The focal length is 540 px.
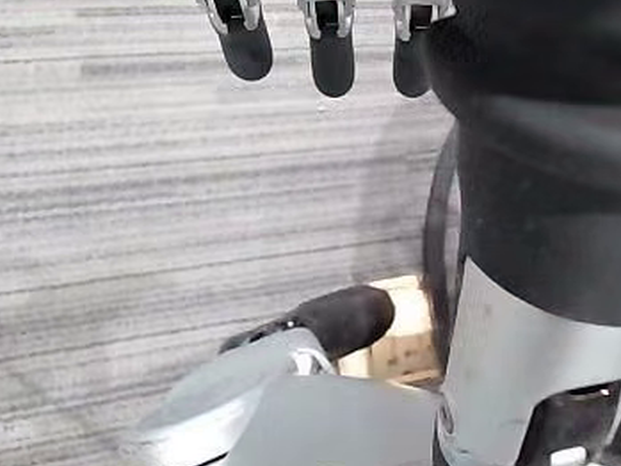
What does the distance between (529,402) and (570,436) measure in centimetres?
1.0

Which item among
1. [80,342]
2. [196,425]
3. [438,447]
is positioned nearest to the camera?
[438,447]

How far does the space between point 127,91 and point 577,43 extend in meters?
0.65

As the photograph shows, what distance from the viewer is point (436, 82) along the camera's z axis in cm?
6.4

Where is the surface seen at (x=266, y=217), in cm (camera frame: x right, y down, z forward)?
(-4.8, -1.7, 62.0)

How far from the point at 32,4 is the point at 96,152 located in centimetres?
19.0

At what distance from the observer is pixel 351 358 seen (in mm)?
609

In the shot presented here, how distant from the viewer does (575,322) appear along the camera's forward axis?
0.214 feet

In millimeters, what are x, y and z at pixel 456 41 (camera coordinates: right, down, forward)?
(17, -22, 59)

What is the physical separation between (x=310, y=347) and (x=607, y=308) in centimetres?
27.9

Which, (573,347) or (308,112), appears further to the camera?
(308,112)

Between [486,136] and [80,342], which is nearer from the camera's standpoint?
[486,136]

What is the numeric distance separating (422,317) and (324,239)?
148mm

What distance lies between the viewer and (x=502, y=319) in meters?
0.07

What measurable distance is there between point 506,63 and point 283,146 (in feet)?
1.94

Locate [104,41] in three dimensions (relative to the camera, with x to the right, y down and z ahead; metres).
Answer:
(-0.231, -0.219, 0.652)

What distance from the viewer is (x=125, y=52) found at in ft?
2.14

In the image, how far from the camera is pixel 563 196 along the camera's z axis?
2.25 inches

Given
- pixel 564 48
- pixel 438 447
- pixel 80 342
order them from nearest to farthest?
pixel 564 48
pixel 438 447
pixel 80 342

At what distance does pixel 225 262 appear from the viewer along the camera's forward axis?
0.61 m

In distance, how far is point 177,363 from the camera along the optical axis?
58.3 cm

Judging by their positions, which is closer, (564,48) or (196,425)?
(564,48)

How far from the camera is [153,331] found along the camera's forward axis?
0.59 meters
